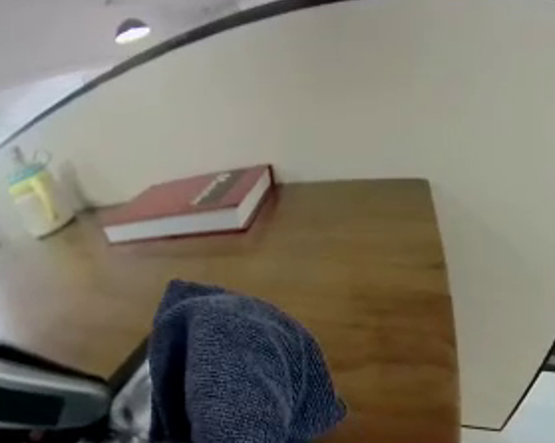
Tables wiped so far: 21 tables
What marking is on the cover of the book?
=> A dark patch with pale lettering
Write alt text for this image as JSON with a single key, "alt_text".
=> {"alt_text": "A gripper's view of a wooden table with a dark blue cloth in front and a red book lying near a pale wall."}
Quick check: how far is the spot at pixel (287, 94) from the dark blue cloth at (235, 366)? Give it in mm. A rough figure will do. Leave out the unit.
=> 430
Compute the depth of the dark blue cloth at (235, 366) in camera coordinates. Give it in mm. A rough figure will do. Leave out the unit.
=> 88
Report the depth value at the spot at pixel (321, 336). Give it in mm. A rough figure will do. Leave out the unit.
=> 199
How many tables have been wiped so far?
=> 21 tables
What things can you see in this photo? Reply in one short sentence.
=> A red book, a dark blue cloth, a yellow and white container, a wooden table, a pale wall or panel, a ceiling lamp and part of a gripper are in view.
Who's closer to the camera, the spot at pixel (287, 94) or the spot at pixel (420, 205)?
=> spot at pixel (420, 205)
